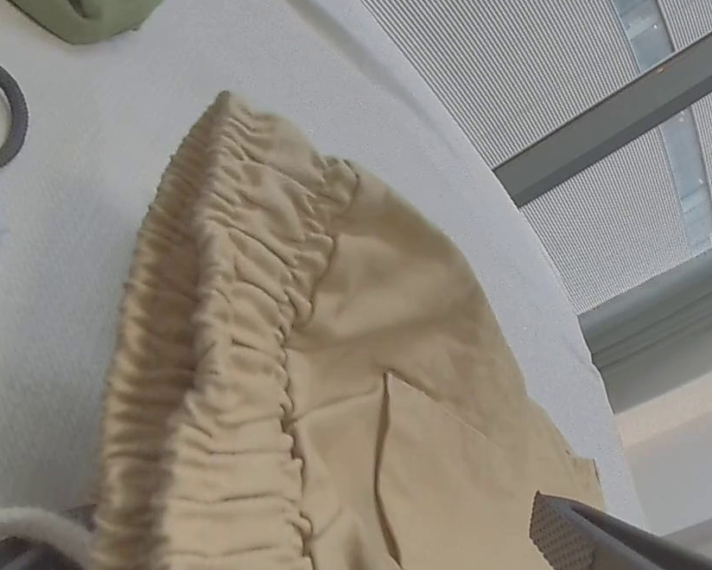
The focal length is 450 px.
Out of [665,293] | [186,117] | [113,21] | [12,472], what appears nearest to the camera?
[12,472]

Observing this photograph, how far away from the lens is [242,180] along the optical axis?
7.3 centimetres

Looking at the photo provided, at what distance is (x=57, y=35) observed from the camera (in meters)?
0.125

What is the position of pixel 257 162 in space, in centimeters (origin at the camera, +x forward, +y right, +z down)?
(7.6, -1.7, -2.2)

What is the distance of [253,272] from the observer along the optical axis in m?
0.071

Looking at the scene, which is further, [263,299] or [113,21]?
[113,21]

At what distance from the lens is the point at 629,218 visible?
149.4 centimetres

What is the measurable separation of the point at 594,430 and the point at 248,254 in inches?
29.78

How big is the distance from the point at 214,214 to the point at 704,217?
2.005 metres

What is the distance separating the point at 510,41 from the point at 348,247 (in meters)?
1.334

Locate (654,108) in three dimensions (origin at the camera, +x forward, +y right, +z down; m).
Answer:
(1.175, 0.910, -0.525)

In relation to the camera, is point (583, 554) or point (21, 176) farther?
point (21, 176)

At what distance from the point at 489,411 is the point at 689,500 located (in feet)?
6.757

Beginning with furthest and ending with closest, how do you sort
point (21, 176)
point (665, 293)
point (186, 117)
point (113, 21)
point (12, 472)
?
1. point (665, 293)
2. point (186, 117)
3. point (113, 21)
4. point (21, 176)
5. point (12, 472)

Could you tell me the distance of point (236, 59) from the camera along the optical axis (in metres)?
0.221

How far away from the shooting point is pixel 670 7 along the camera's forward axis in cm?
105.5

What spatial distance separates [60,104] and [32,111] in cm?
1.1

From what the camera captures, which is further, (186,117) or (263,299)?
(186,117)

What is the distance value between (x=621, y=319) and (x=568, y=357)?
1.166 metres

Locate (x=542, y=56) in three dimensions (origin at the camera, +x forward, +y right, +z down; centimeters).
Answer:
(118.6, 55.4, -66.1)

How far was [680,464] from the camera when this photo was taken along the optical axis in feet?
5.250

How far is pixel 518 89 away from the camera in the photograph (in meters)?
1.262

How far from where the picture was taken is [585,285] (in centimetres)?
171.2
